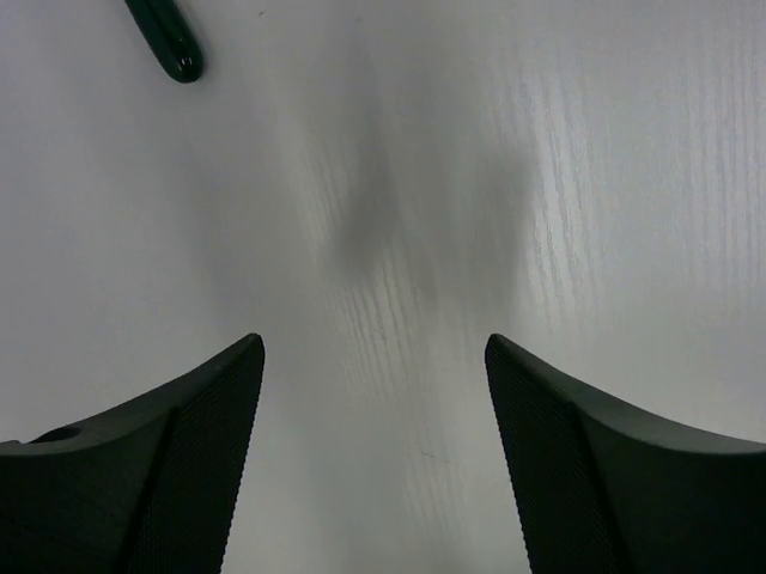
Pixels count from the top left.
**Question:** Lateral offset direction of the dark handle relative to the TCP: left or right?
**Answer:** Hmm, left.

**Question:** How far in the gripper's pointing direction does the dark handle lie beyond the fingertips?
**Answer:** 3.3 inches or so.

